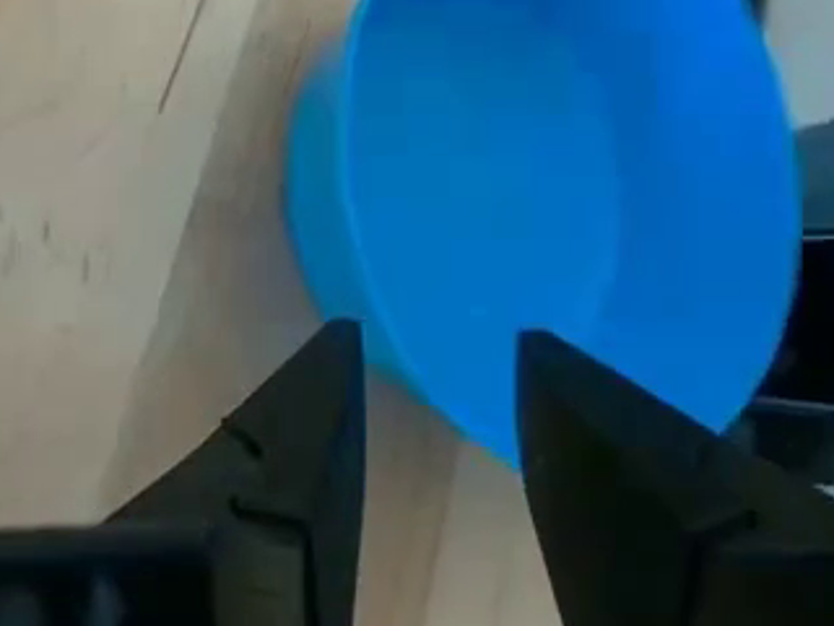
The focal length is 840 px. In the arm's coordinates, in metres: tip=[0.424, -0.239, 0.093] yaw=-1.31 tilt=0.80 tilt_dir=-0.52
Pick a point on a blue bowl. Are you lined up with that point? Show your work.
Blue bowl: at (541, 177)
Spot straight below the gripper: (221, 368)
Error right in the picture ~ 0.079 m
Error up in the picture ~ 0.046 m
Picture right, in the arm's axes = (cos(yaw), sin(yaw)) = (cos(-1.31), sin(-1.31)) = (0.258, -0.966)
Picture up, in the arm's axes = (-sin(yaw), cos(yaw)) = (0.966, 0.258)
Move = error right * picture right + error up * picture up = 0.079 * (0.258, -0.966) + 0.046 * (0.966, 0.258) = (0.065, -0.064) m
Goal = tip + move = (0.424, -0.239) + (0.065, -0.064) = (0.489, -0.303) m
Distance to move = sqrt(0.065**2 + (-0.064)**2) = 0.091 m
Lined up (within 0.02 m)? 0.091 >= 0.02, so no
